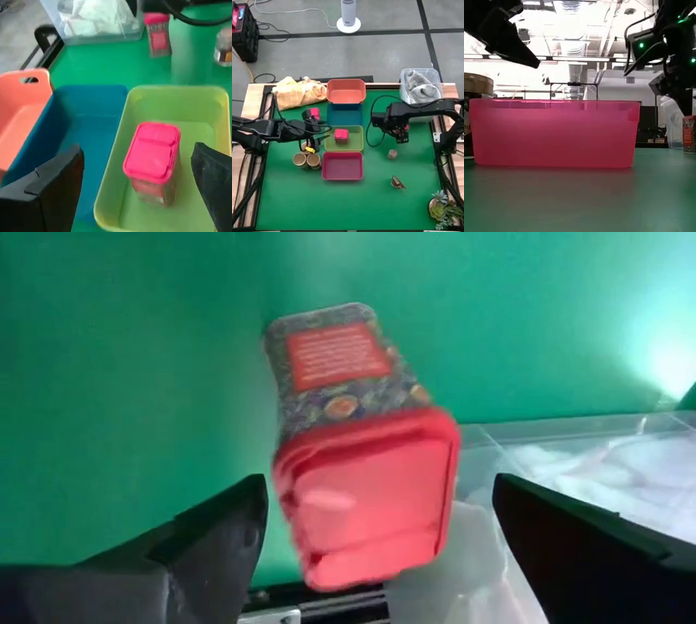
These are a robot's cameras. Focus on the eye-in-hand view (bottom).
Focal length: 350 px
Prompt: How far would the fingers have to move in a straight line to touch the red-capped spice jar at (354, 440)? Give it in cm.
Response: about 3.9 centimetres

